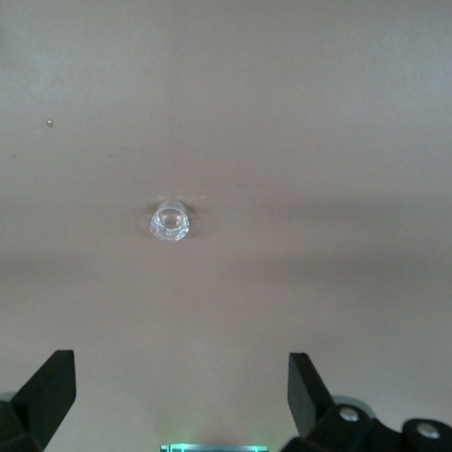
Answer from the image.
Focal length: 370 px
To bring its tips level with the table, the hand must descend 0.38 m.
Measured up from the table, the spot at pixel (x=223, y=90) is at 0.00 m.
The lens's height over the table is 0.52 m.
